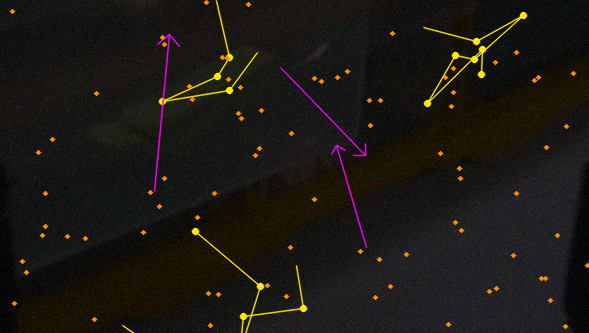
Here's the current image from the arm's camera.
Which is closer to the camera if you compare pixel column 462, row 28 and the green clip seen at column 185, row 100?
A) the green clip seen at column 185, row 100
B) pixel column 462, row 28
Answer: A) the green clip seen at column 185, row 100
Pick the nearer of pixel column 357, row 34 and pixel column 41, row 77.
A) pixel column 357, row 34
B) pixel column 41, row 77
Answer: B) pixel column 41, row 77
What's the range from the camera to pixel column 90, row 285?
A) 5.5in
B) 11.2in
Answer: B) 11.2in
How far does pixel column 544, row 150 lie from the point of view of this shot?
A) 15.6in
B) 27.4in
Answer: A) 15.6in
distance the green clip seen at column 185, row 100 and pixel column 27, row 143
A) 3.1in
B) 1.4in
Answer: B) 1.4in
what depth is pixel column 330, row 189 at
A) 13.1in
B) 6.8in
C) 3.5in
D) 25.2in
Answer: A) 13.1in
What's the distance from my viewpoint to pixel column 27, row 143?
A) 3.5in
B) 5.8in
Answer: B) 5.8in
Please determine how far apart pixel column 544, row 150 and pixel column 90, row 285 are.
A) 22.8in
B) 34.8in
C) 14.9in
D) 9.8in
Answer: D) 9.8in
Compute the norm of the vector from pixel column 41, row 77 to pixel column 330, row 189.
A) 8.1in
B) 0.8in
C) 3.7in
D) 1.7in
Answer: A) 8.1in
